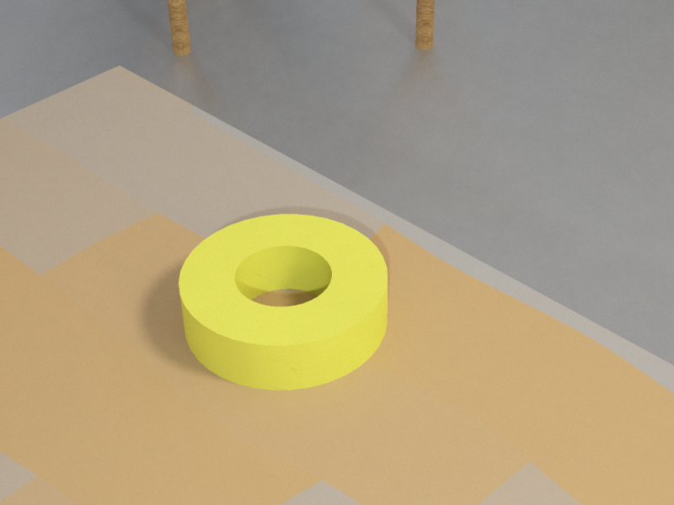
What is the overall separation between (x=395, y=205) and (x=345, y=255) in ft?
3.657

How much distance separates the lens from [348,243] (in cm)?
39.9

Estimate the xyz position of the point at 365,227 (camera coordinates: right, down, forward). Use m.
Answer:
(0.011, -0.009, 0.438)

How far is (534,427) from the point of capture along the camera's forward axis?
35.6 centimetres

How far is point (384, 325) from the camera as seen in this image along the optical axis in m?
0.387

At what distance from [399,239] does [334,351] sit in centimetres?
7.8

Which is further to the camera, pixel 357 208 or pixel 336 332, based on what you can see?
pixel 357 208

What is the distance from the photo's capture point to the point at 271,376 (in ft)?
1.205

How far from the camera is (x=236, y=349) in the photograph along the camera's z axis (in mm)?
364

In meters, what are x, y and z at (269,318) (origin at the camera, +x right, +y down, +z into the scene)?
(-0.021, 0.021, 0.369)

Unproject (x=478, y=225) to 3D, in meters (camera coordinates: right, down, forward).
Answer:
(0.176, -0.033, 1.467)

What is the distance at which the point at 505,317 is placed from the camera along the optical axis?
396 millimetres

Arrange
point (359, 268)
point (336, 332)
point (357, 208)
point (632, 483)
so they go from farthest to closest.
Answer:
1. point (357, 208)
2. point (359, 268)
3. point (336, 332)
4. point (632, 483)

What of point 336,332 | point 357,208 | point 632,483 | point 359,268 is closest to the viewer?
point 632,483

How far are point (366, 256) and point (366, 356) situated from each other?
35 millimetres

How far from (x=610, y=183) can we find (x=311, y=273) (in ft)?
3.920

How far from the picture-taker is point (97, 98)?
517 mm

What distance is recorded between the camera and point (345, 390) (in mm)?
370

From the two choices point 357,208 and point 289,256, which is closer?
point 289,256

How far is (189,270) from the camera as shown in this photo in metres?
0.389

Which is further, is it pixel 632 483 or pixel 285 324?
pixel 285 324

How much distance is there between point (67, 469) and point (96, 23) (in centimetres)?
167.0

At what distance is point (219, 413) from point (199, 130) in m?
0.166
